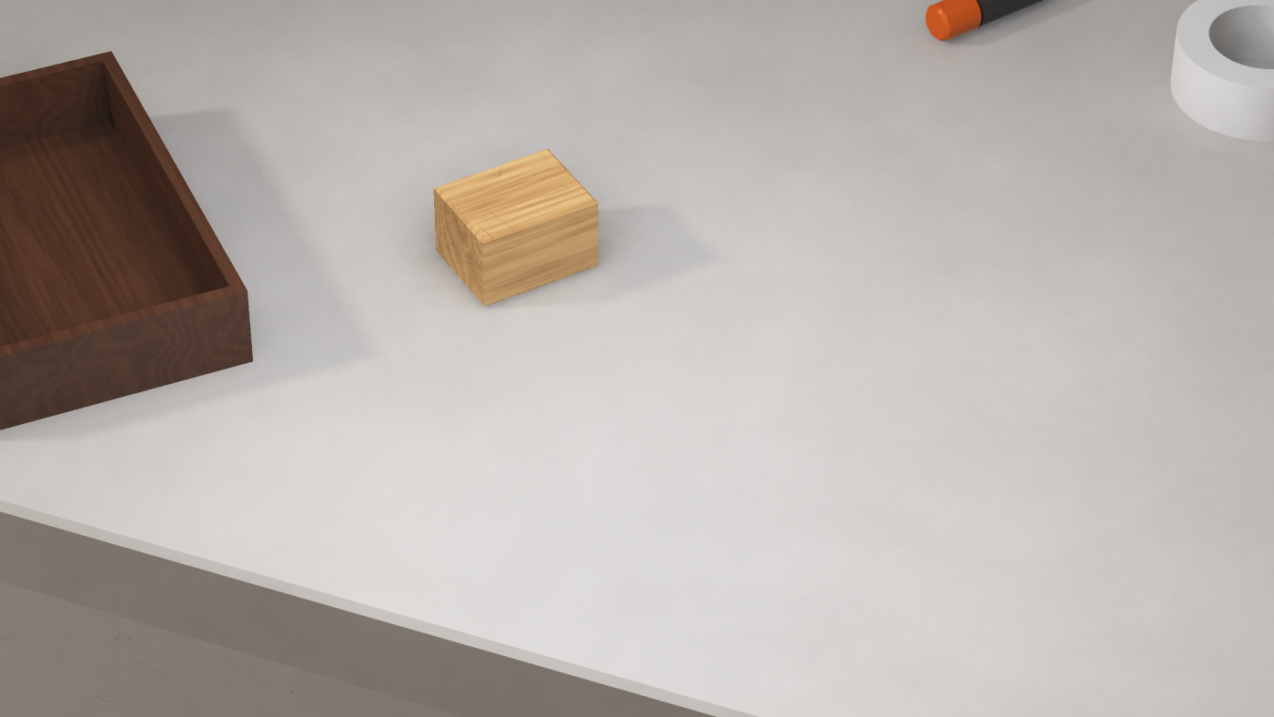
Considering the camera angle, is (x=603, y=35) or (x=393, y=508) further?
(x=603, y=35)

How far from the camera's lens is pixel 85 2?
1.153 meters

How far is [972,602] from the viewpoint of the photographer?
37.65 inches

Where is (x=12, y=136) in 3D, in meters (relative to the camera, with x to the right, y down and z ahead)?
(-0.179, -0.063, 1.091)

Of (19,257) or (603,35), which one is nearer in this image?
(19,257)

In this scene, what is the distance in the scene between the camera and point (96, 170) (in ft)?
3.558

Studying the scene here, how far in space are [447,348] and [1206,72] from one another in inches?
9.40

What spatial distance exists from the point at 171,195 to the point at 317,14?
0.120 meters

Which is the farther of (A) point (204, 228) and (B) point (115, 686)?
(B) point (115, 686)

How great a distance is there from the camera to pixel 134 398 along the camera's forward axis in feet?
3.328

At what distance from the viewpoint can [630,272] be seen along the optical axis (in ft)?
3.463

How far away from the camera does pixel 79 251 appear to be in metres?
1.057

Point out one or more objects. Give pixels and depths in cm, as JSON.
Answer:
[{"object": "block", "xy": [516, 227], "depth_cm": 103.3}]

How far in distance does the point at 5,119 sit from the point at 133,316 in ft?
0.370

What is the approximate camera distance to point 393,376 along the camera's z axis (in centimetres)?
102.2

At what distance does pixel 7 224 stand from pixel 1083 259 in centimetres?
30.0

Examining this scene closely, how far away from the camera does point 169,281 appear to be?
104.7cm

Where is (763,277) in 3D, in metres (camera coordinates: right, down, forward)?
(0.035, -0.023, 1.054)
